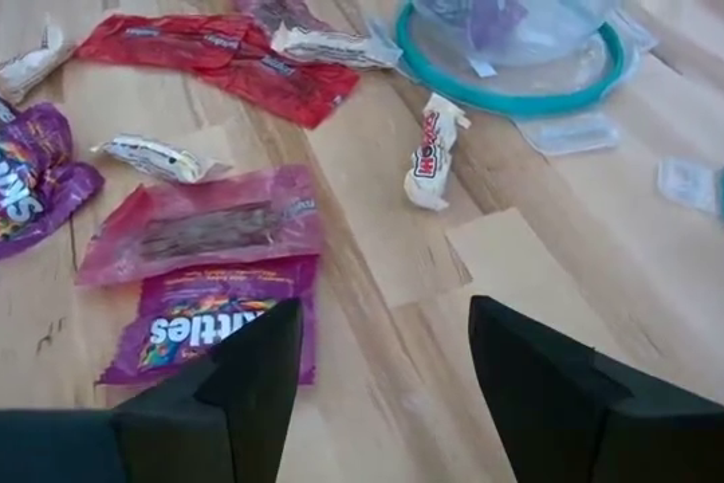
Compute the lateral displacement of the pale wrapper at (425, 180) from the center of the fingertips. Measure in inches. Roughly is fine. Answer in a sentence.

Compared with the fingertips, the pale wrapper at (425, 180) sits off to the side by 1 in to the right.

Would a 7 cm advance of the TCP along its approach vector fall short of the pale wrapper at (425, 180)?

Yes

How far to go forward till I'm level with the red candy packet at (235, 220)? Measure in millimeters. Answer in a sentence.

In the gripper's forward direction, the gap from the tips to the red candy packet at (235, 220) measures 104 mm.

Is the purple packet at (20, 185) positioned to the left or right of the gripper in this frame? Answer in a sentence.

To grasp the purple packet at (20, 185), the jaws have to slide left.

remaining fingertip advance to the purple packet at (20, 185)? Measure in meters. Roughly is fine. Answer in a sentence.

The forward distance from the fingertips along the tool axis to the purple packet at (20, 185) is 0.10 m.

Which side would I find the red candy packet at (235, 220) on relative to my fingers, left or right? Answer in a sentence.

Relative to my fingers, the red candy packet at (235, 220) is on my left.

